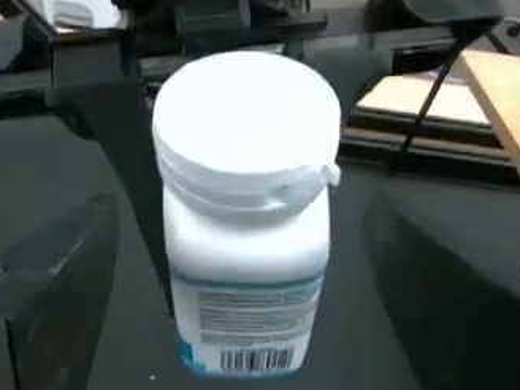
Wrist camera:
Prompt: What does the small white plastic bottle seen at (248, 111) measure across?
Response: About 3.6 centimetres, judging by the image.

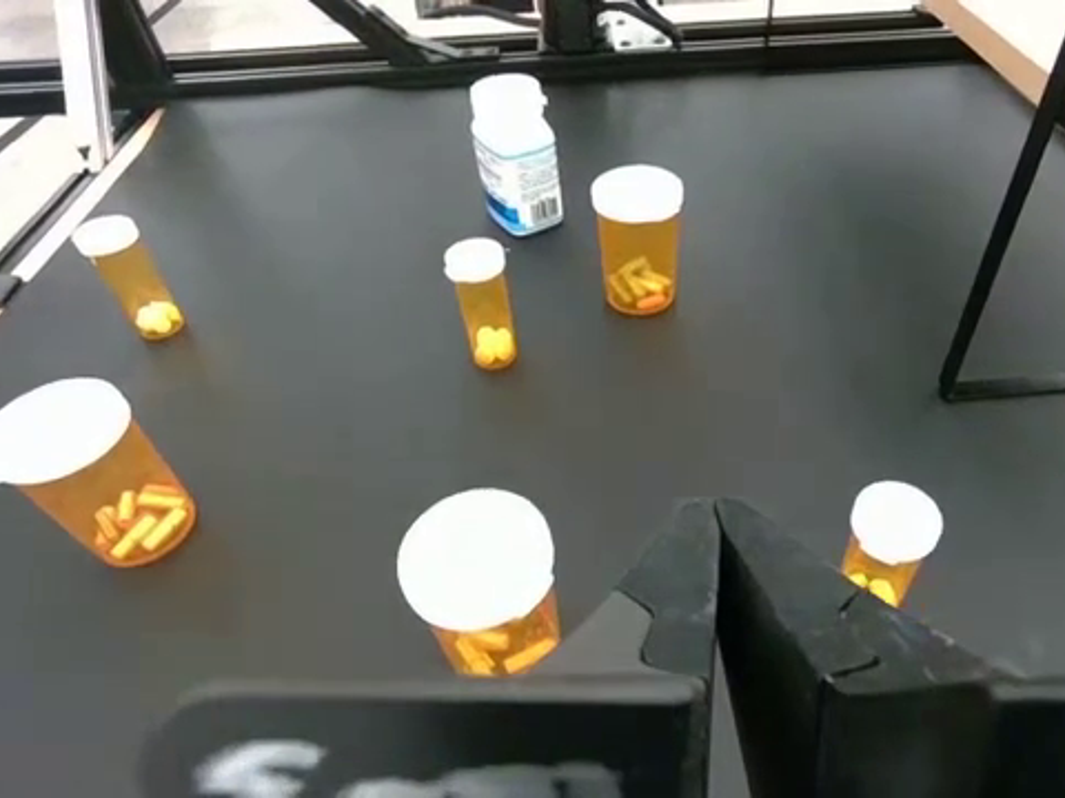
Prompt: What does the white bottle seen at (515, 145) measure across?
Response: About 4.5 centimetres, judging by the image.

